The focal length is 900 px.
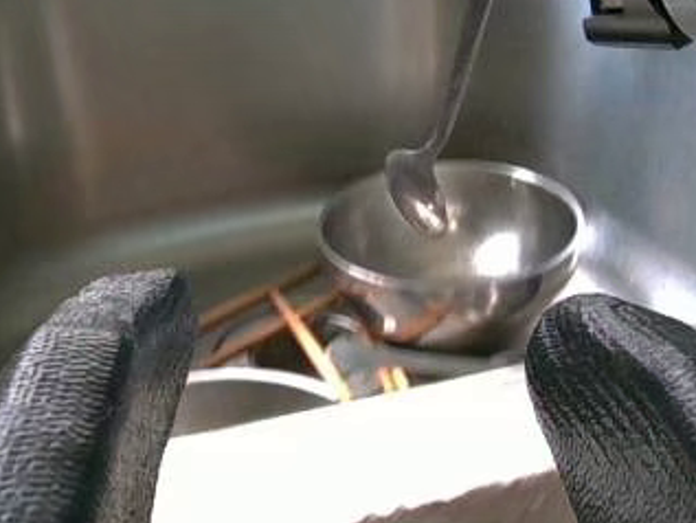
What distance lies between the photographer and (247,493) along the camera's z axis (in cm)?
12.9

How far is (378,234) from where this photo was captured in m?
0.54

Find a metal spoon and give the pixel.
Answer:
[446, 117]

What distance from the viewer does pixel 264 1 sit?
560 mm

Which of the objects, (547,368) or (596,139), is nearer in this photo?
(547,368)

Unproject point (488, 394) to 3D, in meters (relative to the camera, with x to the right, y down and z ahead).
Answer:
(0.022, 0.021, 0.146)

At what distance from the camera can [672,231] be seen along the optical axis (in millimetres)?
502

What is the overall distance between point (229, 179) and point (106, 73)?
0.11 metres

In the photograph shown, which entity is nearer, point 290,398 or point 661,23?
point 661,23

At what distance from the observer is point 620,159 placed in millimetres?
528

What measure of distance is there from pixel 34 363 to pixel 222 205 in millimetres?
532

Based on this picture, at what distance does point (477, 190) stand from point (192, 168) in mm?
187

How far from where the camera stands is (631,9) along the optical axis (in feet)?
0.72

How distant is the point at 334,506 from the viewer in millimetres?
126

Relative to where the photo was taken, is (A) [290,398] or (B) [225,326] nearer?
(A) [290,398]

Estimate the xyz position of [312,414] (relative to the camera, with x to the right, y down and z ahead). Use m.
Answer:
(-0.006, 0.025, 0.145)

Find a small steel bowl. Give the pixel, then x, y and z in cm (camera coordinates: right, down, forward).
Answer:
[455,260], at (6.3, -0.1, 53.4)

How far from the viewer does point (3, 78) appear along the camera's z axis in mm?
499

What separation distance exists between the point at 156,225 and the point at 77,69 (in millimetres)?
114
